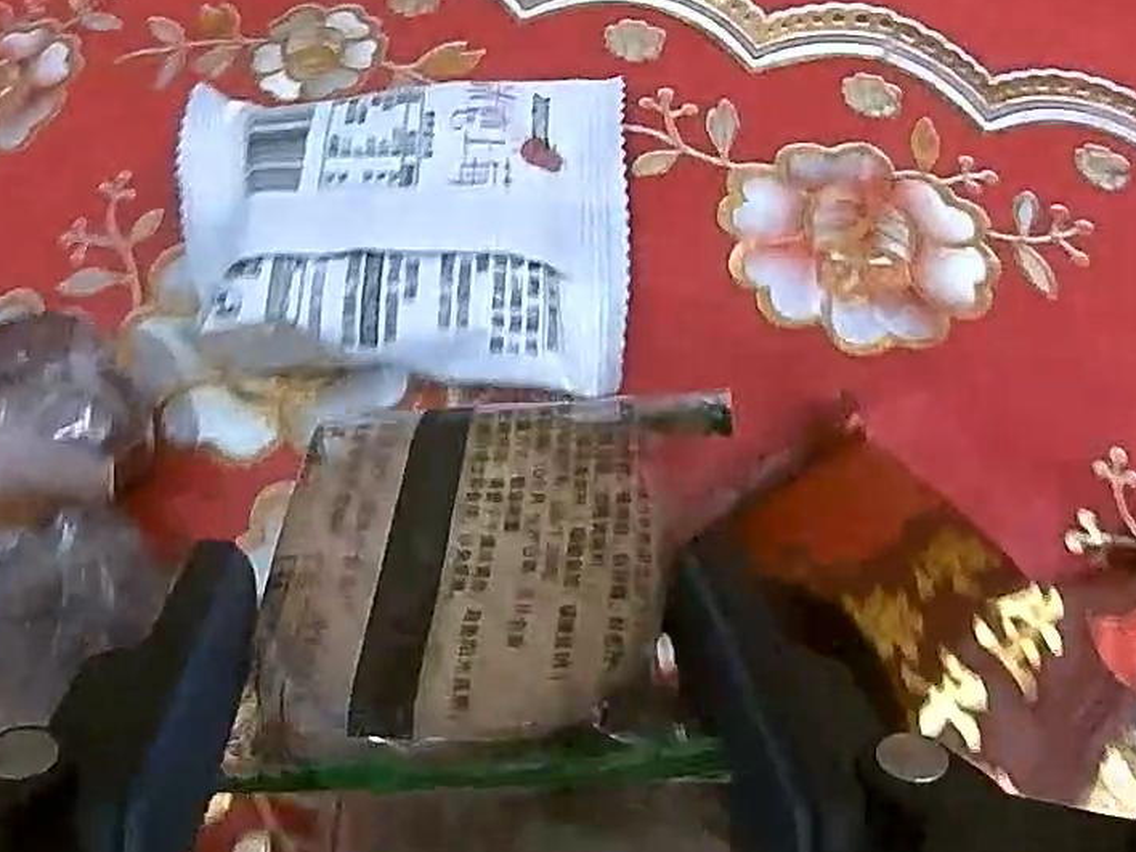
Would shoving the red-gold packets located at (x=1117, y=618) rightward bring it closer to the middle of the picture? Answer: No
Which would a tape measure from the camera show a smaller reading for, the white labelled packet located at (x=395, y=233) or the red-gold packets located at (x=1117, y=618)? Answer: The red-gold packets
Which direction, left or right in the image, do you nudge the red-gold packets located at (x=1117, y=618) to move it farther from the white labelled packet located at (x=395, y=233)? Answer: Right
